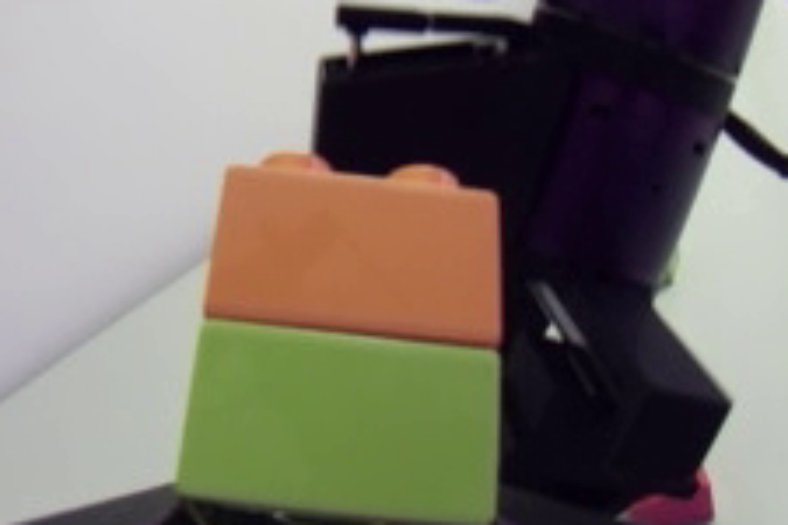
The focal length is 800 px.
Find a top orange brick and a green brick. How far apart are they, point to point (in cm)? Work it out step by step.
Top orange brick: at (344, 253), depth ≈ 8.9 cm
Green brick: at (337, 421), depth ≈ 8.3 cm
Offset in the image plane ≈ 1.8 cm
Depth offset = 8.9 − 8.3 = 0.6 cm
Total distance = √(offset in the image plane² + depth offset²) = √(1.8² + 0.6²) = 1.9 cm
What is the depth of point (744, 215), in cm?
42.7
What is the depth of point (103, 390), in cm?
58.4
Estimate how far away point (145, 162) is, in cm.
71.5
